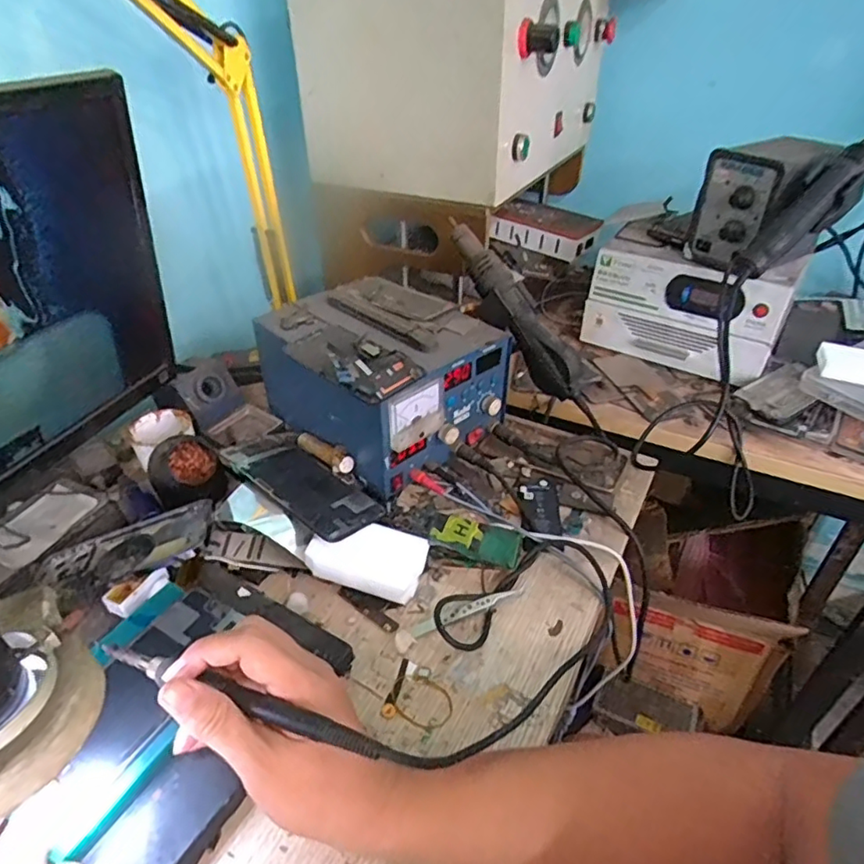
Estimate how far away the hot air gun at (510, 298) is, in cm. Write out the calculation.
Edges: (452, 236), (577, 395)
Physical size ≈ 22.3 cm
Size in pixels = √((577 - 452)² + (395 - 236)²) = 202 px
Focal length ≈ 570 px
Distance = focal length · physical size / size in pixels = 570 · 22.3 / 202 = 62.9 cm
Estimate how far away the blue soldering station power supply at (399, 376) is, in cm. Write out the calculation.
Edges: (256, 347), (512, 347)
Physical size ≈ 28.8 cm
Size in pixels = 512 - 256 = 256 px
Distance = focal length · physical size / size in pixels = 570 · 28.8 / 256 = 64.1 cm
